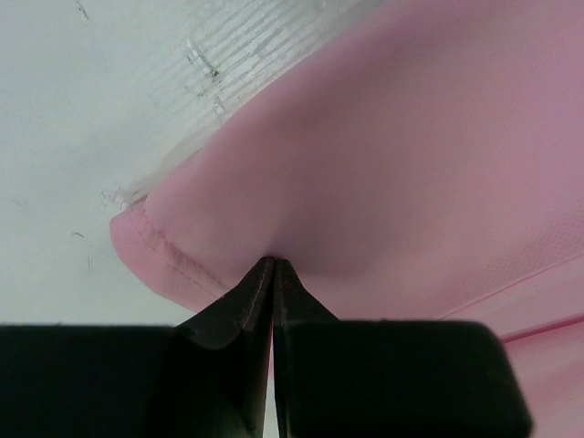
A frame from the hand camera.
distance camera the spot at pixel x=201, y=15
Answer:
10.8 cm
is the spot at pixel x=282, y=69 closer than 8 cm to the camera
Yes or no?
Answer:
No
Of the spot at pixel x=90, y=266 and the spot at pixel x=278, y=144, which is a longer way from the camera?
Answer:
The spot at pixel x=90, y=266
How far back from the lens is the spot at pixel x=93, y=64?
Answer:
11.9 cm
Report the depth value at the spot at pixel x=534, y=187.
Answer:
12.6 cm
distance camera the spot at pixel x=374, y=127
Answer:
12.0 cm
